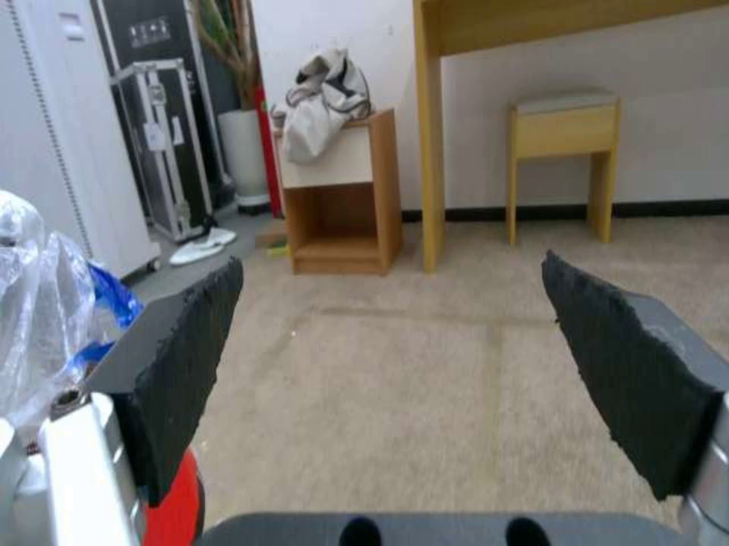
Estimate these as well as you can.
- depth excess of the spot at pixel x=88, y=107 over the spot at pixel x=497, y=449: 0.80 metres
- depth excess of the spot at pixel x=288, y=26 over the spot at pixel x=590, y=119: 0.57 metres
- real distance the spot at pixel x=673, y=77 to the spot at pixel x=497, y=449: 1.34 metres
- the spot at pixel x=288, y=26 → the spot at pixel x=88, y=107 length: 0.91 metres
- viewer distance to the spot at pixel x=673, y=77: 1.35 metres
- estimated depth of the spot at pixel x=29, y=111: 1.41 metres
